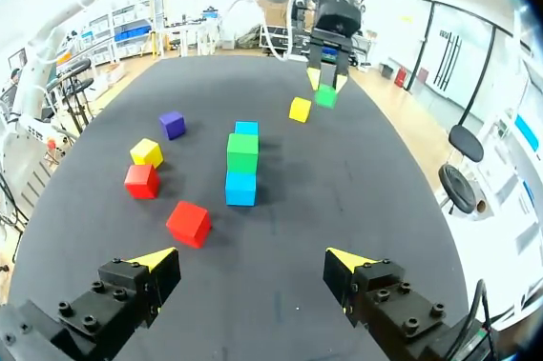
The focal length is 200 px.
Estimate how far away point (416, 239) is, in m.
0.199
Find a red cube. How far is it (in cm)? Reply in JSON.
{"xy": [141, 182], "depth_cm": 19.1}
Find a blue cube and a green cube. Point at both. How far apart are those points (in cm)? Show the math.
Blue cube: at (240, 185), depth ~ 20.1 cm
Green cube: at (243, 147), depth ~ 19.2 cm
Difference in the image plane ~ 3.7 cm
Depth difference = 20.1 - 19.2 = 0.9 cm
Straight-line distance = sqrt(difference in the image plane**2 + depth difference**2) = sqrt(3.7**2 + 0.9**2) = 3.8 cm
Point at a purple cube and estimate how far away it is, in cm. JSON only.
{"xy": [173, 121], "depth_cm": 26.6}
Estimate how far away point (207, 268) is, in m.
0.171
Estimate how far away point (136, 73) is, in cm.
230.1
